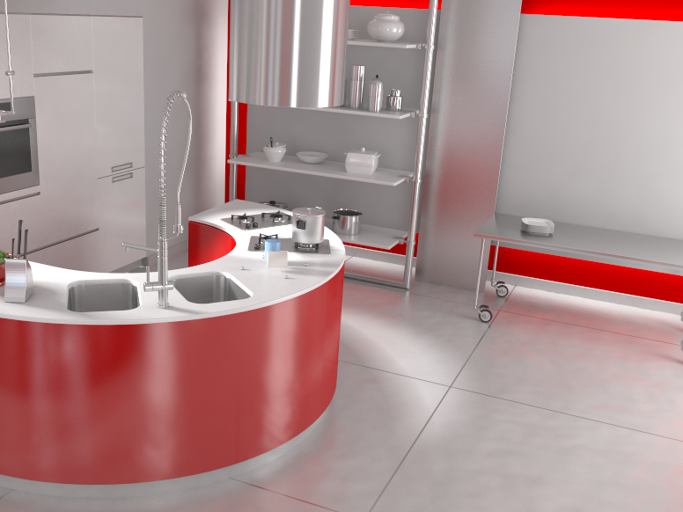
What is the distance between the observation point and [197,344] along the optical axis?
3343 millimetres

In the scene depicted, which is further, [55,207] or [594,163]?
[594,163]

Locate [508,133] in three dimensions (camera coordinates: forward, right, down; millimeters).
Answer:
(6167, 1299, -957)

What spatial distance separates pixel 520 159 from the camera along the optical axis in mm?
6182

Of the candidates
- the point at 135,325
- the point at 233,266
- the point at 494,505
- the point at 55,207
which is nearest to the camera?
the point at 135,325

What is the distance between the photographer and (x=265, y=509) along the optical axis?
347 cm

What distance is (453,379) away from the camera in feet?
16.0

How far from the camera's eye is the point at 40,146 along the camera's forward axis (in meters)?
5.20

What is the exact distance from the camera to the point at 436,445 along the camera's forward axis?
13.5ft

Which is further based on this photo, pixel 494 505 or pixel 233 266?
pixel 233 266

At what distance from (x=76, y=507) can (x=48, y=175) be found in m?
2.68

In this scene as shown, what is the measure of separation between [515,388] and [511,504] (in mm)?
1259

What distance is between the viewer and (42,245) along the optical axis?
17.6 feet

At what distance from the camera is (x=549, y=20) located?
585 centimetres

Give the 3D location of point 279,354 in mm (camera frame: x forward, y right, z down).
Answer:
(3652, -292, 465)

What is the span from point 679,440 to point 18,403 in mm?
3431

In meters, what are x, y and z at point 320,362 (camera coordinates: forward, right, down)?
(4.00, -0.11, 0.55)

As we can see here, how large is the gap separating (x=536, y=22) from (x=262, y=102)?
2739 mm

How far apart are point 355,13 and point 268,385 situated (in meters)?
3.79

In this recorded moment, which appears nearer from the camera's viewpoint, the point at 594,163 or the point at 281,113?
the point at 594,163

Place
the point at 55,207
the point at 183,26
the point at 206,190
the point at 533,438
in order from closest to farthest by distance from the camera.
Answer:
the point at 533,438 < the point at 55,207 < the point at 183,26 < the point at 206,190

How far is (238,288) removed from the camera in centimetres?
375

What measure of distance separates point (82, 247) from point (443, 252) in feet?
9.48
